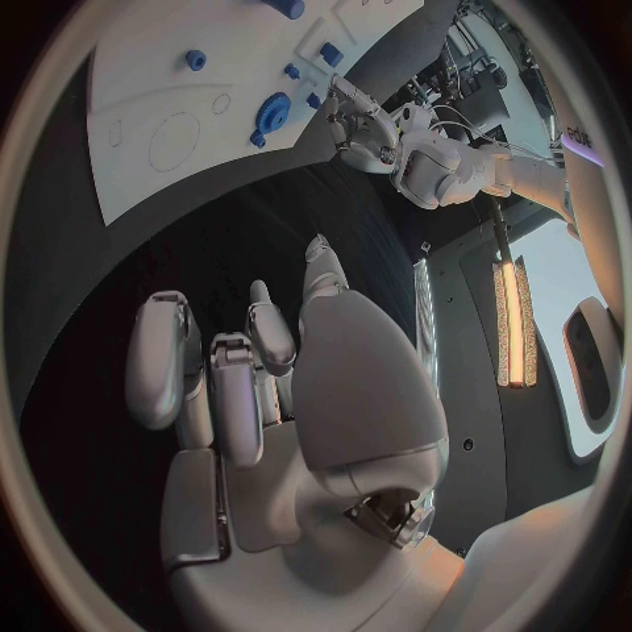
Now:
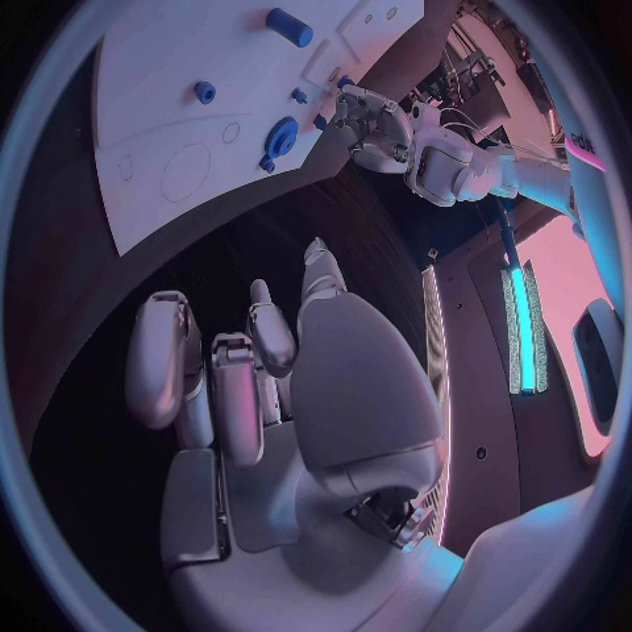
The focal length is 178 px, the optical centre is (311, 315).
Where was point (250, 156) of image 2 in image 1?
[241, 129]
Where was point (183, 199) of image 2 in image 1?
[171, 169]
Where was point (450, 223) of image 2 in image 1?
[444, 216]
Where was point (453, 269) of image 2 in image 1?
[445, 263]
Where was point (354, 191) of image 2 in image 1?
[349, 179]
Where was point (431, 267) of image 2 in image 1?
[423, 260]
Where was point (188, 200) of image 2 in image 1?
[176, 171]
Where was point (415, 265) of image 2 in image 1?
[407, 257]
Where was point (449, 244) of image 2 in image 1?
[442, 238]
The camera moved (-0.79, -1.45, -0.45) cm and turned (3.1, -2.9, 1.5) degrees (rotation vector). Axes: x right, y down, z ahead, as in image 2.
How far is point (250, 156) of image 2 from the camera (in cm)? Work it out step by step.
In image 1: (241, 129)
Lens distortion: too large to triangulate
Depth ~ 21.1 cm
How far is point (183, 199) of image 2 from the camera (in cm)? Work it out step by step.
In image 1: (171, 169)
Lens distortion: too large to triangulate
Depth ~ 16.6 cm
